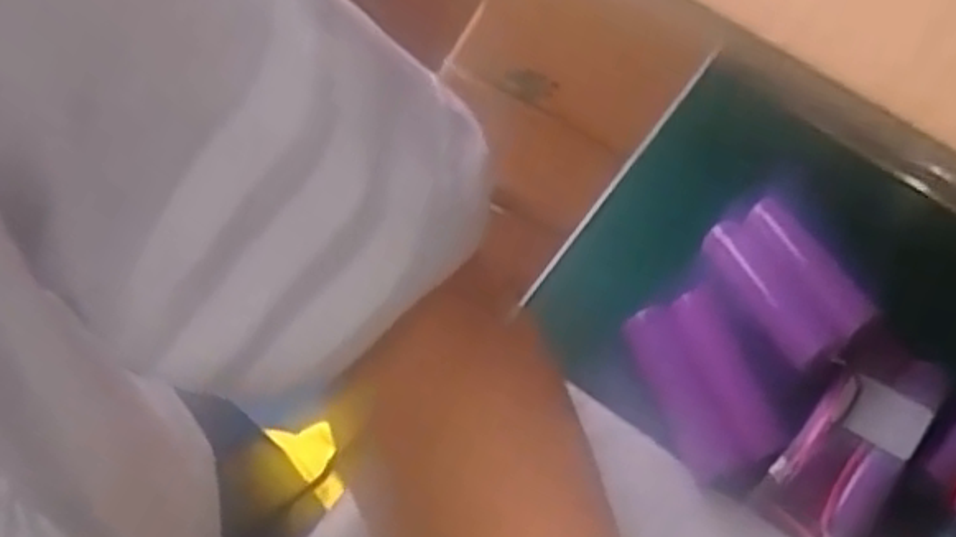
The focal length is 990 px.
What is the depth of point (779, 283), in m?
0.340
